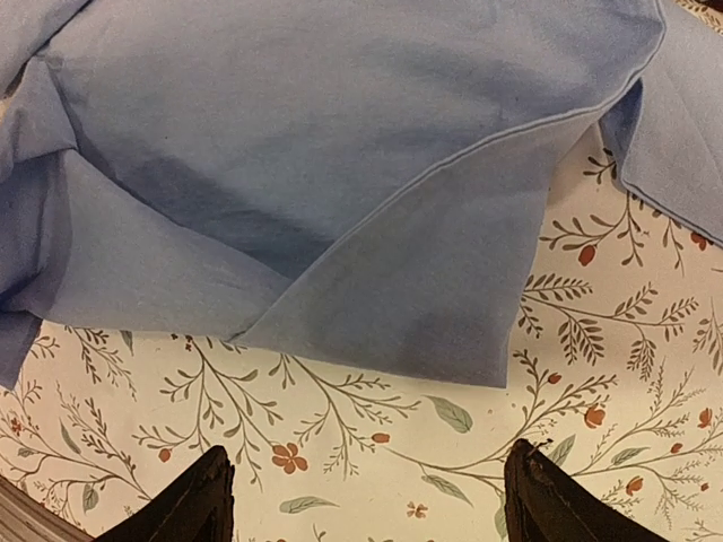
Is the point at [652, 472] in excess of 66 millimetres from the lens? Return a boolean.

true

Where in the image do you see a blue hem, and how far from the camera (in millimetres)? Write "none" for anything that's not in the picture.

[407, 305], 145 millimetres

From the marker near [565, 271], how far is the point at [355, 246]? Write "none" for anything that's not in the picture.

none

